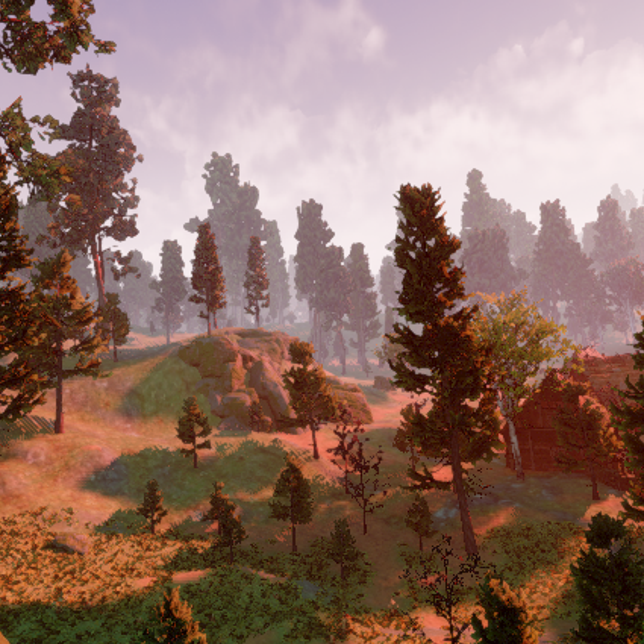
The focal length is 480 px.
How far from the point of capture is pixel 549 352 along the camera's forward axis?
39.2 meters

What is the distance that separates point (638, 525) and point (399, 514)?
15740 mm

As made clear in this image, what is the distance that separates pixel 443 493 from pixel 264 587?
62.0 ft

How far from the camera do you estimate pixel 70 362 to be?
5958 cm

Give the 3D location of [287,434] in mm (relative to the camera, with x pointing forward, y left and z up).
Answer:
(56685, 4192, -12754)

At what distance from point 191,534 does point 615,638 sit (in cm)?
2572

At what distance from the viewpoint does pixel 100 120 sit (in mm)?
69373

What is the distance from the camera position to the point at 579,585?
1968 centimetres

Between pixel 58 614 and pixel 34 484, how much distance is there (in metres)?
17.0

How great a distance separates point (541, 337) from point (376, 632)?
2630 cm

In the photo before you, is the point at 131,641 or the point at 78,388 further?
the point at 78,388

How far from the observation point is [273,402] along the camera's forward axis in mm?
58402

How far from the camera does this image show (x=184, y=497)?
39151mm

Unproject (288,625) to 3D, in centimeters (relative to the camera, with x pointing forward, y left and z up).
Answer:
(2438, 170, -1462)

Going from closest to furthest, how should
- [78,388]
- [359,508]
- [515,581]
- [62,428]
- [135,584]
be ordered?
[135,584] → [515,581] → [359,508] → [62,428] → [78,388]

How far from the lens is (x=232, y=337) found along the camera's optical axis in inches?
2795

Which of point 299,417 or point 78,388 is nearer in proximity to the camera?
point 299,417

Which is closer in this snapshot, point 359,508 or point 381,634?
point 381,634

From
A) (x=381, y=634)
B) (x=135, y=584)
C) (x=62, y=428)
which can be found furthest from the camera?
(x=62, y=428)

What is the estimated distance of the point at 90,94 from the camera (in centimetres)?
6886

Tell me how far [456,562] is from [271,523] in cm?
1349

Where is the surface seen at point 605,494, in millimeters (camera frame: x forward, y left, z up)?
(37821, -21055, -12760)

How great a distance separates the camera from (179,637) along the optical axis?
588 inches
